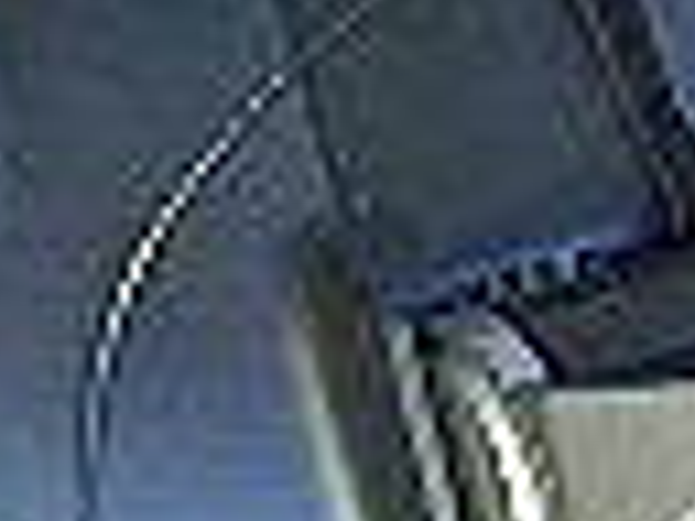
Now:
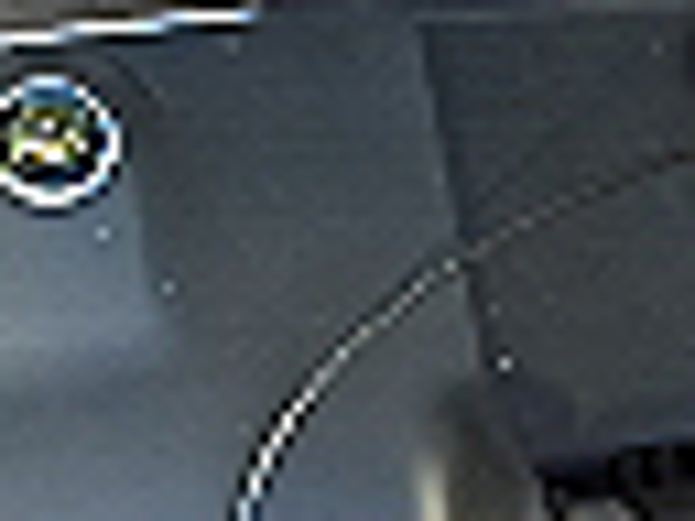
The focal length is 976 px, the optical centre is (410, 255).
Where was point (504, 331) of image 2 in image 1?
[354, 170]
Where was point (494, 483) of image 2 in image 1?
[356, 310]
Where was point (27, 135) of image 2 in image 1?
out of view
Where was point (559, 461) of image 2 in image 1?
[421, 290]
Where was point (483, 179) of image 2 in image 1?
[317, 22]
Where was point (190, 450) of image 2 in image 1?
[35, 313]
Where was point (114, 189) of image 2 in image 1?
out of view
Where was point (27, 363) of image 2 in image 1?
out of view
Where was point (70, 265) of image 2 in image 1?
out of view
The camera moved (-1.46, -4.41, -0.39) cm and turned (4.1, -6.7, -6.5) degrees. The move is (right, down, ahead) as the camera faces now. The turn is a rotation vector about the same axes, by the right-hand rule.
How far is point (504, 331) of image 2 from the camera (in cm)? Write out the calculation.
Match in image 1: (354, 170)
Lens distortion: small
Corrected for the turn = (354, 170) rotated by (-4.1, 6.7, 6.5) degrees = (474, 241)
Parallax in y = 241 − 331 = -90 px
Pixels from centre = 241 − 255 = -14 px
Depth = (focal length × move down − pixels from centre × move ahead) / parallax = (976 × (-4.41) − (-14) × (-0.39)) / (-90) = (-4304.16 − 5.46) / (-90) = -4309.62 / (-90) = 47.9 cm
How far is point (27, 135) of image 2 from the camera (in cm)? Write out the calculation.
Match in image 1: out of view, so can't triangulate
Estimated depth ≈ 40.4 cm
